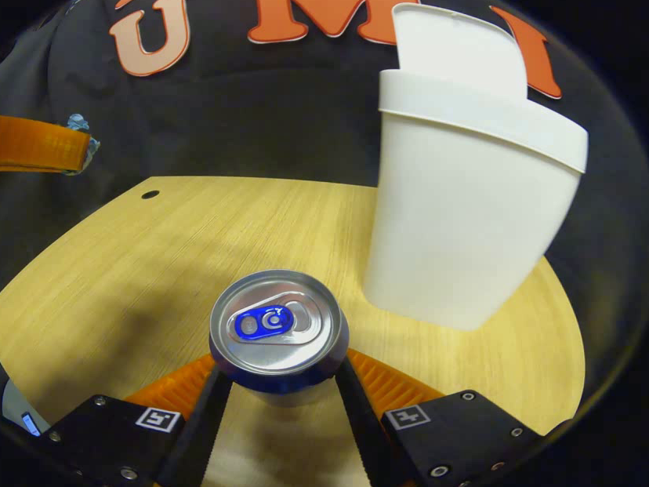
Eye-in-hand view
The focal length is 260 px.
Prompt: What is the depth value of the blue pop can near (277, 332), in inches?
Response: about 4.0 in

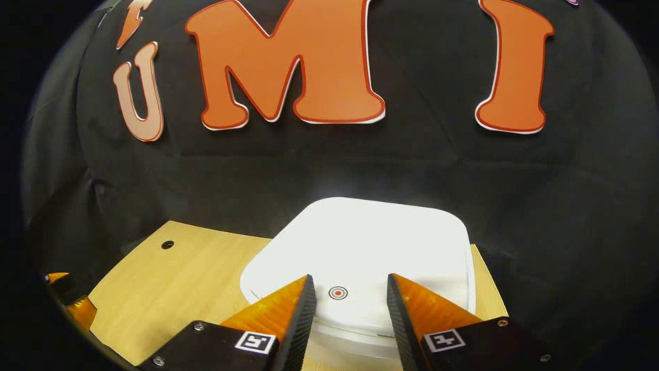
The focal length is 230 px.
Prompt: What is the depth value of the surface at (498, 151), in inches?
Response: about 12.1 in

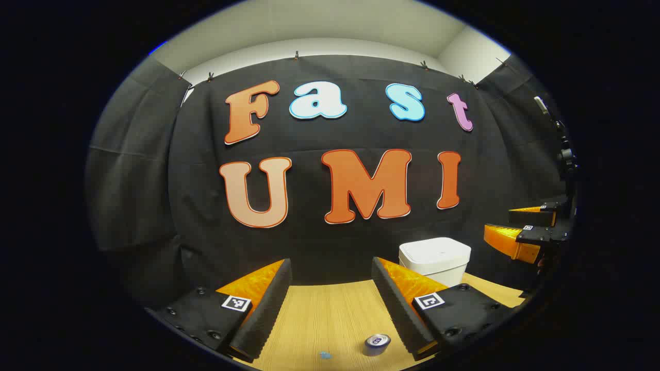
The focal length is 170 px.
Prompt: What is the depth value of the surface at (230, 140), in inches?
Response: about 22.9 in

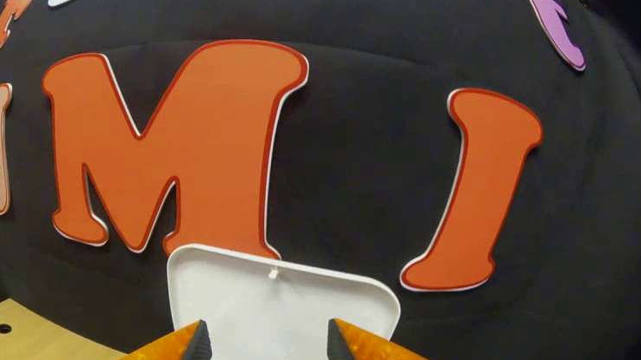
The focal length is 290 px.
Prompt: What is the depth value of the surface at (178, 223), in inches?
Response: about 10.5 in

